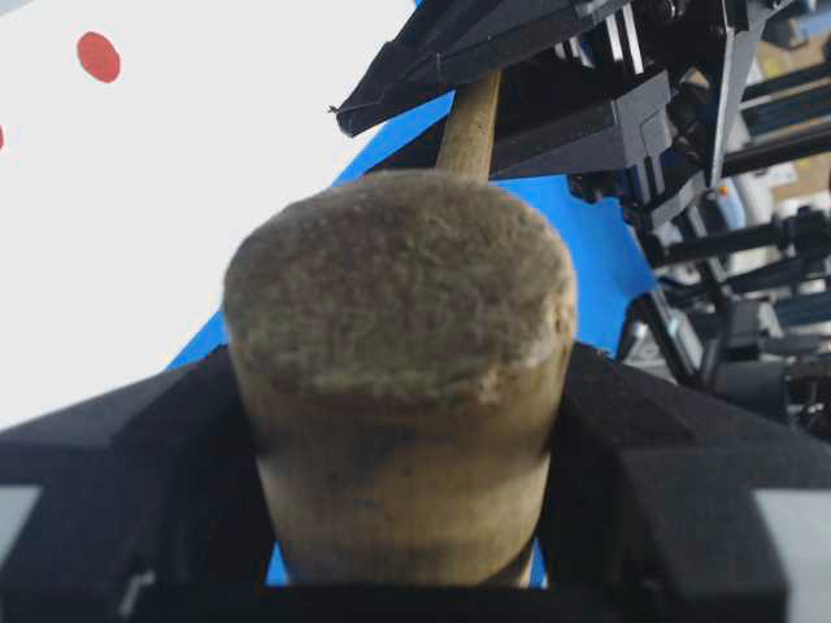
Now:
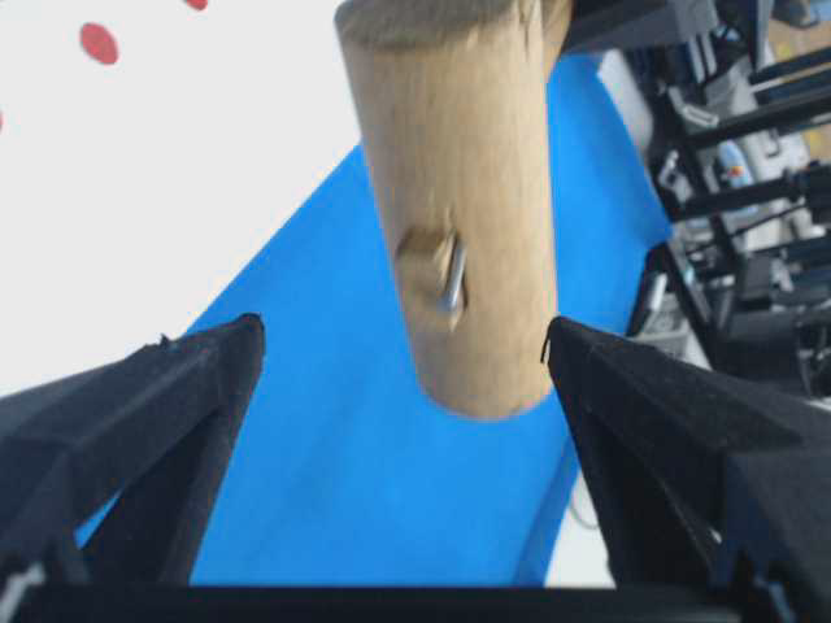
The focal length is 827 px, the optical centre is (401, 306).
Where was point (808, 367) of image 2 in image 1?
[798, 422]
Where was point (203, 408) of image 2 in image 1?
on the gripper
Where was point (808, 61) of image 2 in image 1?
[797, 80]
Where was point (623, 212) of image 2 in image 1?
[603, 262]
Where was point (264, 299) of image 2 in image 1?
hidden
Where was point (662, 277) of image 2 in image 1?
[645, 328]
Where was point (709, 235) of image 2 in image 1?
[695, 280]
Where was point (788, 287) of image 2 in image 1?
[777, 333]
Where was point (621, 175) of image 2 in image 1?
[600, 224]
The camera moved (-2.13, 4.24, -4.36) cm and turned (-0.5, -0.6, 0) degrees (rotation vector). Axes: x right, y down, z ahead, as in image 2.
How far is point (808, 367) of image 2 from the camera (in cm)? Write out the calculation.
Same point in image 1: (798, 422)
Lens distortion: small
Without the rotation = (798, 422) rotated by (0.5, 0.6, 0) degrees = (808, 415)
Disparity in y = 415 − 367 = 48 px
Pixels from centre = 415 − 306 = 109 px
Depth = (focal length × move down − pixels from centre × move ahead) ÷ disparity = (827 × 4.24 − 109 × (-4.36)) ÷ 48 = (3506.48 − (-475.24)) ÷ 48 = 3981.72 ÷ 48 = 83.0 cm
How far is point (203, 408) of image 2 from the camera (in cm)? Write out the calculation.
Same point in image 1: it moves with the camera, so can't triangulate
Depth ≈ 13.1 cm
